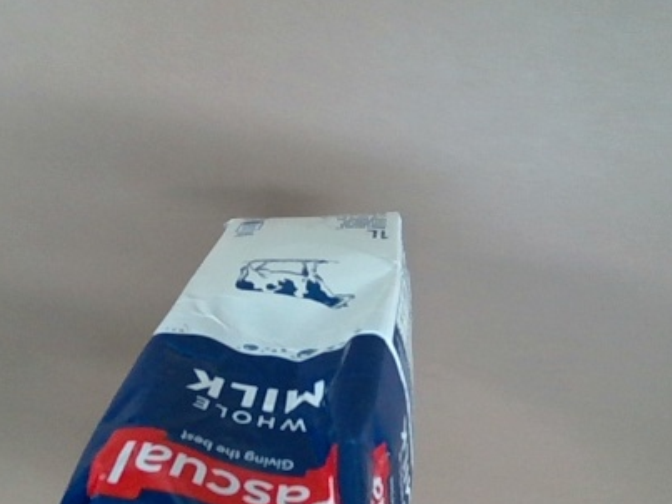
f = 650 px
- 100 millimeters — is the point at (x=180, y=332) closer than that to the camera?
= no
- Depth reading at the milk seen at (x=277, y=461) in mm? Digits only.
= 131
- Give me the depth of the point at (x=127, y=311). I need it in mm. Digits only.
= 457
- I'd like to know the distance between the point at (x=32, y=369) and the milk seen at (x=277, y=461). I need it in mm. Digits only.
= 409
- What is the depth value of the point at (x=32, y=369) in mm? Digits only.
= 472
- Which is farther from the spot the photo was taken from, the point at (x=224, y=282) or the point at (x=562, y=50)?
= point at (x=562, y=50)
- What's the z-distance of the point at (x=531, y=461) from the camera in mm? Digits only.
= 447
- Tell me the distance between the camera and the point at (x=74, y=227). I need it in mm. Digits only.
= 450
